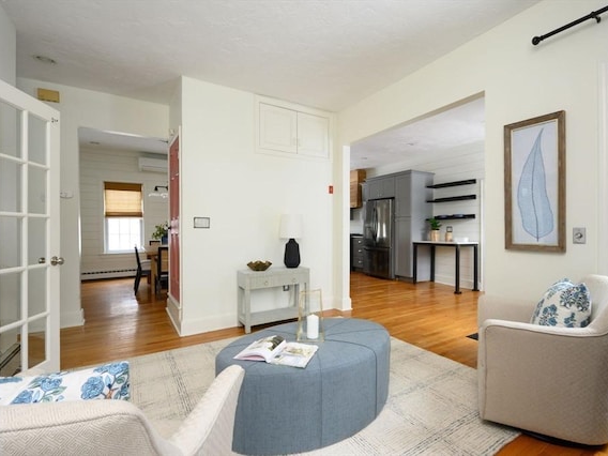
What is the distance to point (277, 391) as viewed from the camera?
1.47 metres

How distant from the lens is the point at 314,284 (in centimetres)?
420

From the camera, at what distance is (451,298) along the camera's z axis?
15.6 feet

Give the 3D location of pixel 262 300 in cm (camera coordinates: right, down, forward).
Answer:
(-50, 89, 381)

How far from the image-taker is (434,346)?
9.41 ft

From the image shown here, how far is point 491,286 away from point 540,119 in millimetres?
1296

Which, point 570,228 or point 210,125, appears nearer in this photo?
point 570,228

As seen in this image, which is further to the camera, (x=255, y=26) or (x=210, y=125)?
(x=210, y=125)

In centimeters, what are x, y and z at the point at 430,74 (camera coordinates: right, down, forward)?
(125, -151, 296)

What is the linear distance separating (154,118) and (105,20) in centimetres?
170

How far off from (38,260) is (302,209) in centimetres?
270

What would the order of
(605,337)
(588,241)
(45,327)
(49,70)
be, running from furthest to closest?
(49,70)
(45,327)
(588,241)
(605,337)

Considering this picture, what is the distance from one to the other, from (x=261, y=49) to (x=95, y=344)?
3256mm

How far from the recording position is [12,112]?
2.23 m

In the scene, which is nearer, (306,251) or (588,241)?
(588,241)

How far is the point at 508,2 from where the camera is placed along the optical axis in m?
2.15

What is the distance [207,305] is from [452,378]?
8.28 feet

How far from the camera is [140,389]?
220 cm

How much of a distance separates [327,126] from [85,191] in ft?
18.2

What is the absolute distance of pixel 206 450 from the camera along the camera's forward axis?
79 centimetres

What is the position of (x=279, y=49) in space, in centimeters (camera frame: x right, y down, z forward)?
(-22, -163, 281)

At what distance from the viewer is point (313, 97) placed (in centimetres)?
385

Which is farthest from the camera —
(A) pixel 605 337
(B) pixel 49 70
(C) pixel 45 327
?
(B) pixel 49 70
